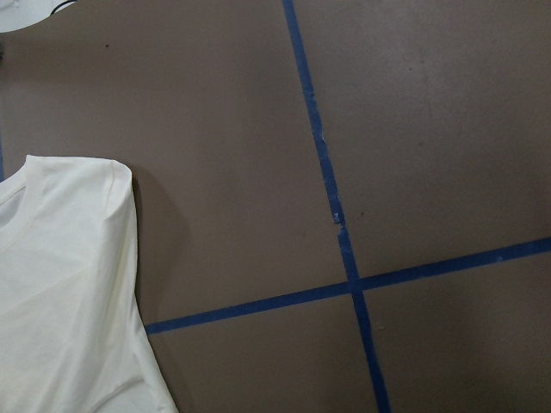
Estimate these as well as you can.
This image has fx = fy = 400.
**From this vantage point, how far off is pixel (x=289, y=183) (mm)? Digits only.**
365

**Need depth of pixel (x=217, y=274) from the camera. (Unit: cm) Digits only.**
37.8

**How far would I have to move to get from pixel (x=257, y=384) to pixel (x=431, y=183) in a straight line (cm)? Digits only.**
22.9

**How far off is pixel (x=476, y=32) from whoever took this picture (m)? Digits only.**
0.326

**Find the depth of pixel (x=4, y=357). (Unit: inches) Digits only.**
17.8

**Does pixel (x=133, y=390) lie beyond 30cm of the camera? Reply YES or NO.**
YES.

